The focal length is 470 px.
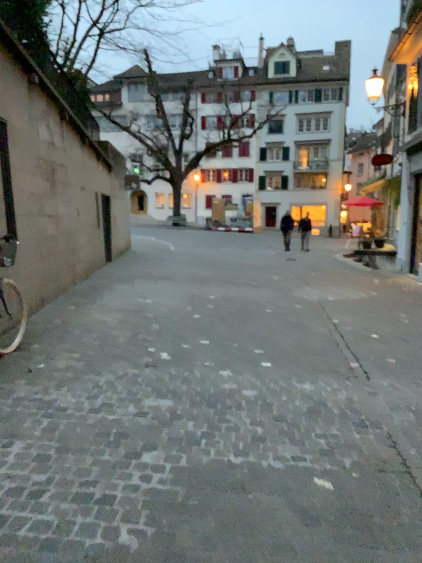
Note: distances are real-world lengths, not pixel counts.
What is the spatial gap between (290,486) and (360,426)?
0.96 metres

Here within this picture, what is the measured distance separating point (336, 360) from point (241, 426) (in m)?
1.83

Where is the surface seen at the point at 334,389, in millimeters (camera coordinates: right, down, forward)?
(1009, 927, 3826)

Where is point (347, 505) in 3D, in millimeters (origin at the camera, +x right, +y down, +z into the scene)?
(657, 1103, 2250)

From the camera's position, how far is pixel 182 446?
2758mm

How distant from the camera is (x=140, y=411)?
10.6 feet

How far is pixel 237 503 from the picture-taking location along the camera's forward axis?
2238 millimetres

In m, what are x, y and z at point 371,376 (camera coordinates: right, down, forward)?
(1.43, 0.89, 4.18)

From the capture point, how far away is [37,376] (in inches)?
150

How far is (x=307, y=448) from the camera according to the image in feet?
9.19

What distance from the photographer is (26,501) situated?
2186mm

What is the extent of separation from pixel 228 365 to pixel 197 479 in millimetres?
1935

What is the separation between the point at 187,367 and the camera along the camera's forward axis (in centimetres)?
421

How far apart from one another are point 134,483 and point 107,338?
2762 mm

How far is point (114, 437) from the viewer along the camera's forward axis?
9.24ft

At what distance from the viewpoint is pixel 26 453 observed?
2.61 meters
